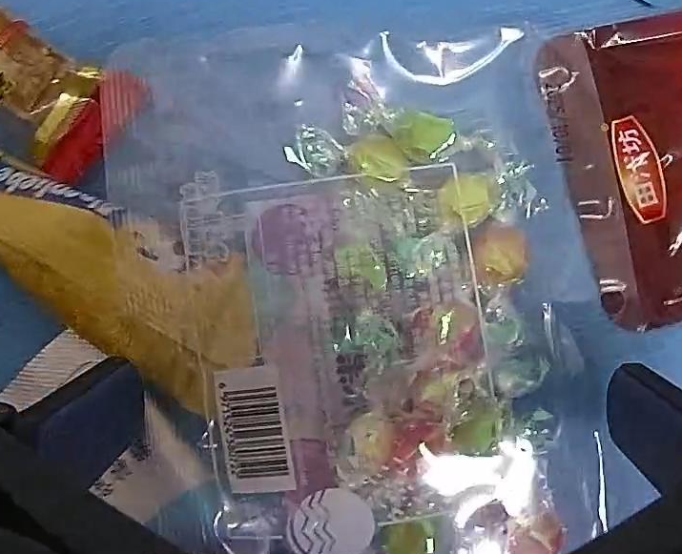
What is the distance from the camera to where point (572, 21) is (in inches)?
6.06

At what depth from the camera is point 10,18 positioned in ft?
0.496

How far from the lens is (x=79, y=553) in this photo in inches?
2.60

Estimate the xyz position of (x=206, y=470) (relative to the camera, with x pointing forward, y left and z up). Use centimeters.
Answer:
(14.7, 2.9, -4.2)

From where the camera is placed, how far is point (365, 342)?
0.487 ft

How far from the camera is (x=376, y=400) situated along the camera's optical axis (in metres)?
0.148

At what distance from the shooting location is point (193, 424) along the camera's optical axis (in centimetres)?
14.7

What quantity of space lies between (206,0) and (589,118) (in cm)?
9.4

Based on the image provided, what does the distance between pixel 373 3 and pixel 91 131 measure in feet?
0.235

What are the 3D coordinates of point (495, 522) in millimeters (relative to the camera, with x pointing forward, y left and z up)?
(146, -33, -54)

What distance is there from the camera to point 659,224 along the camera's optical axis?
0.149 metres

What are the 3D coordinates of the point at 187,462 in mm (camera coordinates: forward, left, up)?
(147, 33, -40)

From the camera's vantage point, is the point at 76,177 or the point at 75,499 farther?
the point at 76,177

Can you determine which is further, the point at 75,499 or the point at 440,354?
the point at 440,354

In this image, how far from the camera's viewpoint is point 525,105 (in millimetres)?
153

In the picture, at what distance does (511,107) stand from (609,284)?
4.5cm

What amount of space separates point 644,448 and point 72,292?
11.7 cm

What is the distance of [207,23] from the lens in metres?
0.156

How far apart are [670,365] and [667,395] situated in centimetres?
3.7

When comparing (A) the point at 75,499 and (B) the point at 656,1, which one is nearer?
(A) the point at 75,499
